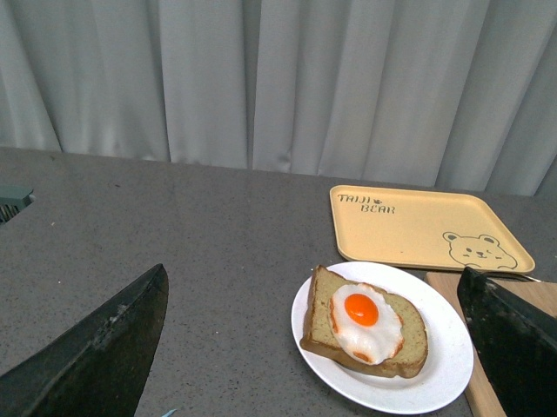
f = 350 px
For the TCP to reach the plate at <444, 377>, what translation is needed in the TCP frame (centimeters)? No need to be exact. Leave out the unit. Positive means left and down and forward. Answer: (-16, 26, 14)
